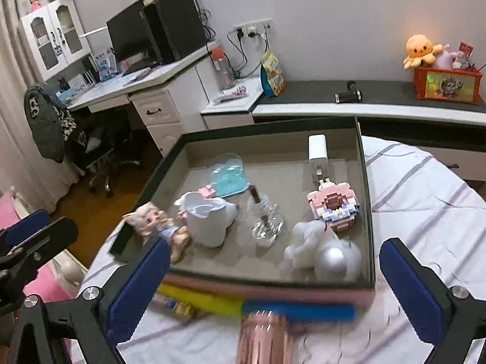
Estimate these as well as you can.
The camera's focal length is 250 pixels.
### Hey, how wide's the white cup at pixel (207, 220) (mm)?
50 millimeters.

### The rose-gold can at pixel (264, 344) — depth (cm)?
16.3 centimeters.

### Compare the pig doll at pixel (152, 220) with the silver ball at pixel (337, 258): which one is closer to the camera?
The silver ball.

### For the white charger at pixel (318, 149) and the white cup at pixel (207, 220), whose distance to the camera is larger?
The white charger.

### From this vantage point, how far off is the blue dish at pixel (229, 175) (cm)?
34.4 centimeters.

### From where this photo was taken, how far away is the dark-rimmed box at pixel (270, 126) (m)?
0.366 meters.

